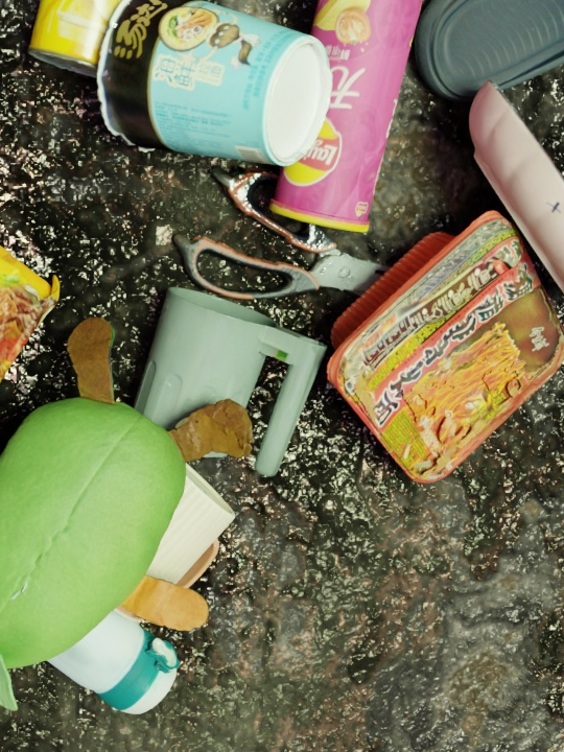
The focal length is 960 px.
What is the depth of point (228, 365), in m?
0.645
